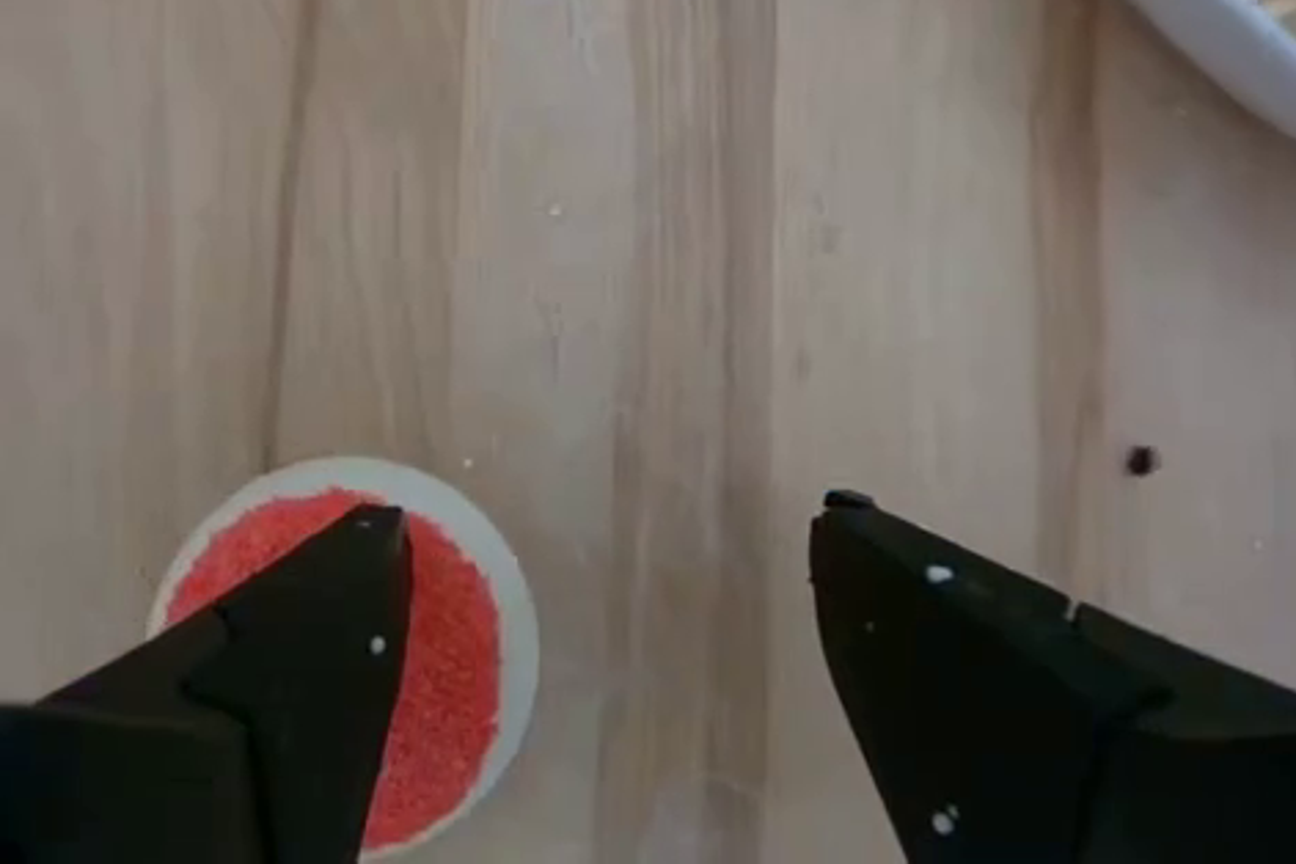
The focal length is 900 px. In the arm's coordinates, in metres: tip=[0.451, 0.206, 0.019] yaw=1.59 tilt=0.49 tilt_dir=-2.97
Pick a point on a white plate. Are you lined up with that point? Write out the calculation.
White plate: pixel (1294, 89)
Going straight down, the gripper lands at: (609, 522)
Gap right in the picture ≈ 0.086 m
Gap up in the picture ≈ 0.053 m
Picture right, in the arm's axes = (cos(yaw), sin(yaw)) = (cos(1.59), sin(1.59)) = (-0.019, 1.000)
Picture up, in the arm's axes = (-sin(yaw), cos(yaw)) = (-1.000, -0.019)
Move = gap right · picture right + gap up · picture up = 0.086 · (-0.019, 1.000) + 0.053 · (-1.000, -0.019) = (-0.055, 0.085) m
New position = tip + move = (0.451, 0.206) + (-0.055, 0.085) = (0.396, 0.291) m
Length of the move = √((-0.055)² + 0.085²) = 0.101 m
Lined up (within 0.02 m)? 0.101 ≥ 0.02, so no
